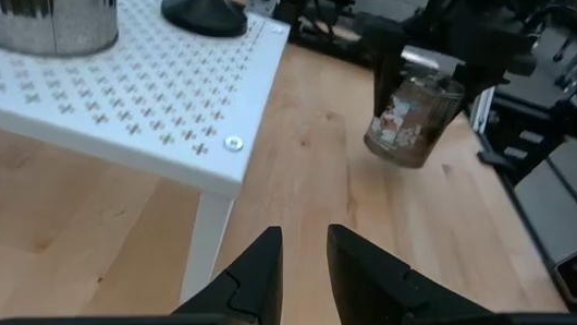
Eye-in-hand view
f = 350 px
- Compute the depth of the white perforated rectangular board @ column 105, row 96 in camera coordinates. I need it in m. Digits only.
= 0.171
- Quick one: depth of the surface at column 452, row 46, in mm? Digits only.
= 323
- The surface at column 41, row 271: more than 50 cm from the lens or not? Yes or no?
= no
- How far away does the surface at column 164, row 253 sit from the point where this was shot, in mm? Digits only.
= 266
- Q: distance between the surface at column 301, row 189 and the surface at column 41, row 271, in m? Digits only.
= 0.234
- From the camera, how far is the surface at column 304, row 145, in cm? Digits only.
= 43.1
